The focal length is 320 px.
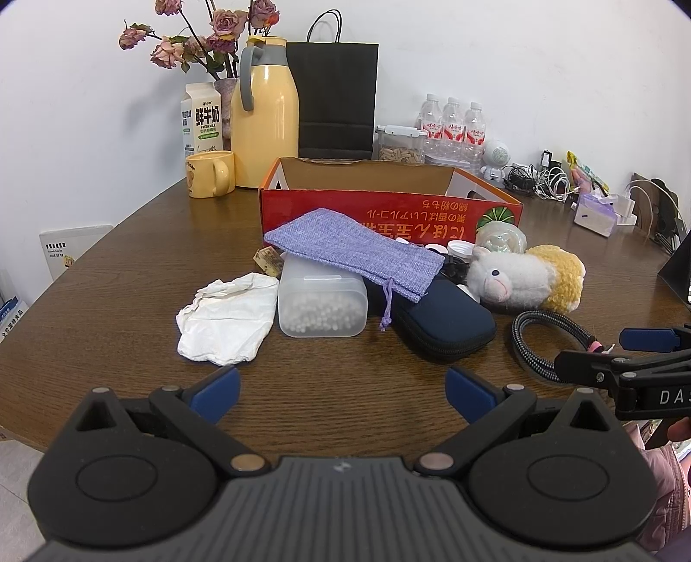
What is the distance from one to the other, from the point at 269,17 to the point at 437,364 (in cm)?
65.4

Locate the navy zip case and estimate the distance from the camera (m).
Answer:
(445,320), 0.227 m

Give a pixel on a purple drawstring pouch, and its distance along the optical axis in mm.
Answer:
[353,253], 262 mm

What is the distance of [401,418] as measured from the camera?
185mm

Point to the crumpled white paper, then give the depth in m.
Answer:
[228,317], 0.243 m

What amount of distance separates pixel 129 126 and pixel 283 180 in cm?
64.0

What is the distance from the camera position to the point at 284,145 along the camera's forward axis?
58.1 cm

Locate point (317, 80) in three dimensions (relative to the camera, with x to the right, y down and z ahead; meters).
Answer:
(-0.059, -0.474, 0.625)

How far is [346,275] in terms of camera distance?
0.242 m

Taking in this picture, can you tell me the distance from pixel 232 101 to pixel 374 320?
0.534m

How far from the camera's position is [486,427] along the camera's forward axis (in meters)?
0.072

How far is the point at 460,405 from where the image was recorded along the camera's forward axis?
122mm

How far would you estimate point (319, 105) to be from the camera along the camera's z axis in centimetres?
65.6

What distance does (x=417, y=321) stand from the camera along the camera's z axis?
0.229 meters

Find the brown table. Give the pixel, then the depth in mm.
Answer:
(107,294), 277 mm

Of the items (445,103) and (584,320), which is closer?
(584,320)

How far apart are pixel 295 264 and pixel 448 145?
697 mm

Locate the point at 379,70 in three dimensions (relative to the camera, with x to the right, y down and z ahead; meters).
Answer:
(0.095, -0.570, 0.699)

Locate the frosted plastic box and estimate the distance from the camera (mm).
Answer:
(322,304), 231 mm

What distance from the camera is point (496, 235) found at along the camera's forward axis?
30.8cm

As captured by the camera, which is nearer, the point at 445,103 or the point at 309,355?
the point at 309,355

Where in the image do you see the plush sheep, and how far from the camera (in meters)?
[526,276], 0.253 meters

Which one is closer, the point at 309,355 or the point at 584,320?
the point at 309,355
